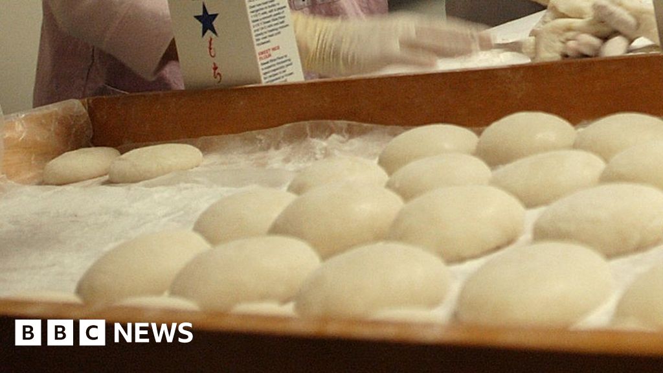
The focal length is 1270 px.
distance from camera to the latex glove @ x=382, y=42 ... 1.38 meters
